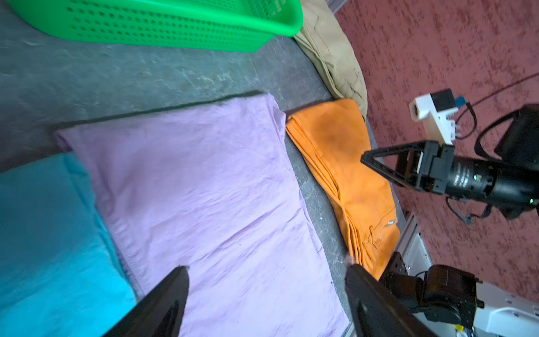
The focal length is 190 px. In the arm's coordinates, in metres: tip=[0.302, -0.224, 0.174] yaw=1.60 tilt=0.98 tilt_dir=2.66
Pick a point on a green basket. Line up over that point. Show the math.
Green basket: at (173, 28)
Spot straight below the gripper: (191, 256)
Error right in the picture ≈ -0.060 m
Error up in the picture ≈ 0.233 m
Picture right, in the arm's axes = (cos(yaw), sin(yaw)) = (cos(1.60), sin(1.60)) = (-0.029, 1.000)
Picture up, in the arm's axes = (-sin(yaw), cos(yaw)) = (-1.000, -0.029)
Move = error right × picture right + error up × picture up = -0.060 × (-0.029, 1.000) + 0.233 × (-1.000, -0.029) = (-0.231, -0.067) m
Target = tip + move = (0.302, -0.224) + (-0.231, -0.067) = (0.071, -0.291) m
Length of the move = √((-0.231)² + (-0.067)²) = 0.241 m
Already lined up (within 0.02 m)? 0.241 ≥ 0.02, so no
